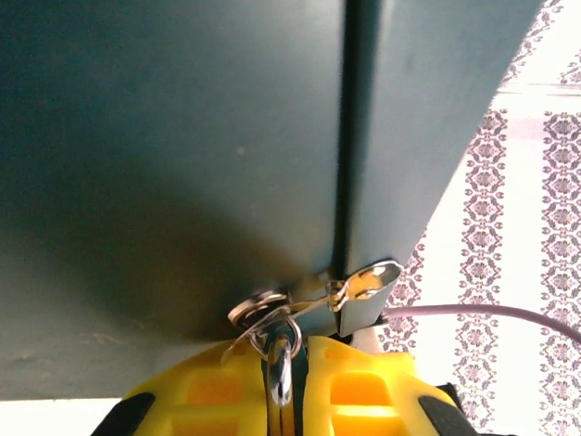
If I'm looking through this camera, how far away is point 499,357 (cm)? 62.9 cm.
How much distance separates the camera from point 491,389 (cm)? 61.9 cm.
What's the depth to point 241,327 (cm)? 7.9 cm.
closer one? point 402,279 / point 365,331 Point 365,331.
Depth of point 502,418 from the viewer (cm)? 60.6 cm.
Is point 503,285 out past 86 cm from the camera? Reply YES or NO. NO.
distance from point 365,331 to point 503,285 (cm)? 58.7 cm.
